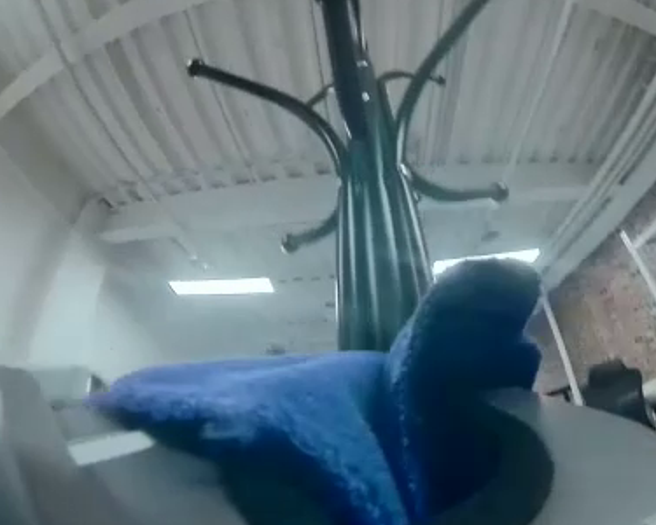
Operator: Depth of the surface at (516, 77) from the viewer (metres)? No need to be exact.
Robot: 1.3 m.
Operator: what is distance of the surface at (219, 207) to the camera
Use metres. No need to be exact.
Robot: 2.4 m.
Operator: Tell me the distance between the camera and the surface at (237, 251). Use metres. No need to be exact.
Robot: 3.4 m.
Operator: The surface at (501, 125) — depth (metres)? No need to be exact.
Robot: 1.7 m.
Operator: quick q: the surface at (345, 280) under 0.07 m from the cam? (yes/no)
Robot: No.
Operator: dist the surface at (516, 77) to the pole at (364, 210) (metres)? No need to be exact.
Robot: 2.2 m.
